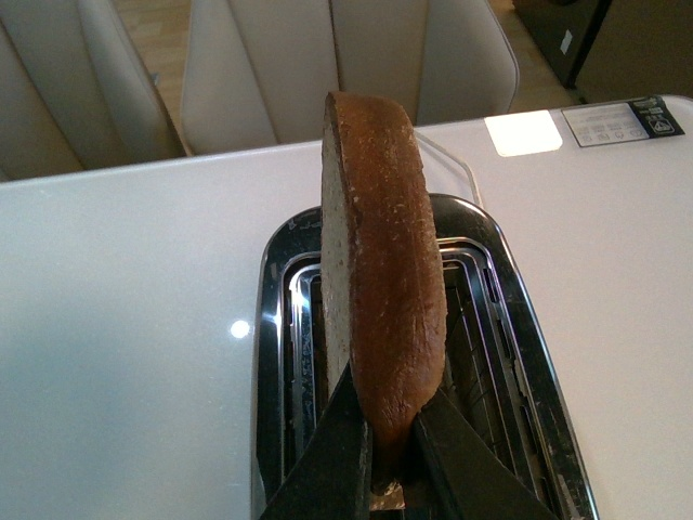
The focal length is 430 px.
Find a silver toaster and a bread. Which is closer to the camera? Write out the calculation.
Silver toaster: pixel (498, 326), depth ≈ 22.6 cm
Bread: pixel (379, 294), depth ≈ 7.8 cm
Depths: 7.8 < 22.6
Closer to the camera: bread
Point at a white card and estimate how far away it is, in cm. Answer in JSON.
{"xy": [623, 120], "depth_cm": 55.3}
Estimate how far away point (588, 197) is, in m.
0.50
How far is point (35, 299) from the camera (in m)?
0.48
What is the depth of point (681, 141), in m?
0.53
